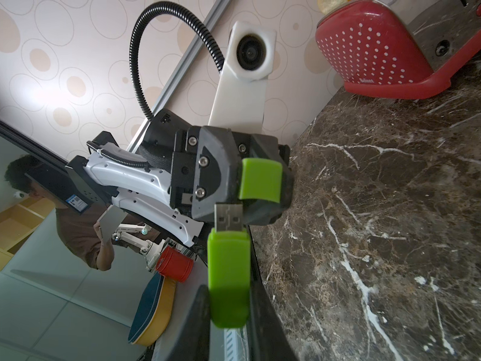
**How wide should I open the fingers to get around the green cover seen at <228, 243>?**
0.018 m.

